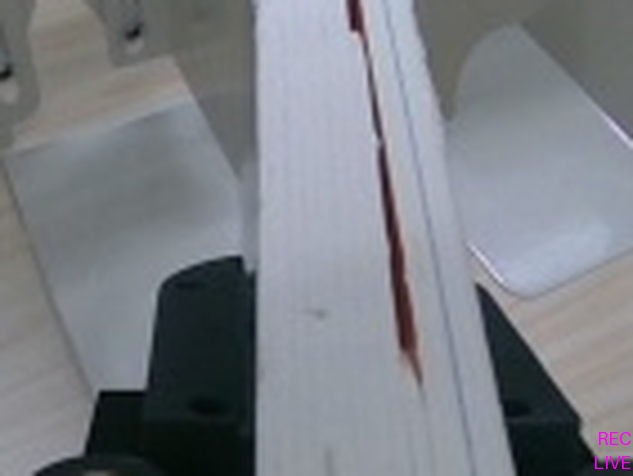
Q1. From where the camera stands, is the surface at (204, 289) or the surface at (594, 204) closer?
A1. Going with the surface at (204, 289).

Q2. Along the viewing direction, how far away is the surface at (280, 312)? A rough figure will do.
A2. Looks like 8 cm.

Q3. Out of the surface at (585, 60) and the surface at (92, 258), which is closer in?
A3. The surface at (92, 258) is closest.

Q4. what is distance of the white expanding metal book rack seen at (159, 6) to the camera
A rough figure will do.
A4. It's about 35 cm away.

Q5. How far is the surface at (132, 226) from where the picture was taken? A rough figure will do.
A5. I'd estimate 35 cm.

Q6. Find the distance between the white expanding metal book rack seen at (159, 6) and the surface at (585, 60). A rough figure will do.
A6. That's roughly 17 cm.

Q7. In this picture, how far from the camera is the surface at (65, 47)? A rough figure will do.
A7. 40 cm.

